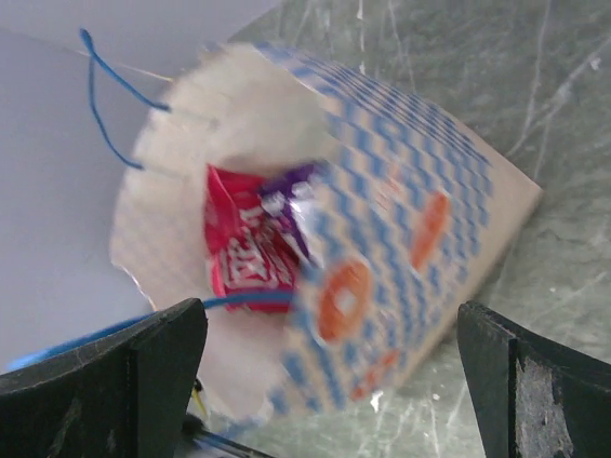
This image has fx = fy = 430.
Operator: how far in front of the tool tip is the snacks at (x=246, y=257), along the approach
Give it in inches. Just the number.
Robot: 5.9
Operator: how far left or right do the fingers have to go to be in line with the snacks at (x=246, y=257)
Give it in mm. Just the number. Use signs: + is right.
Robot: -85
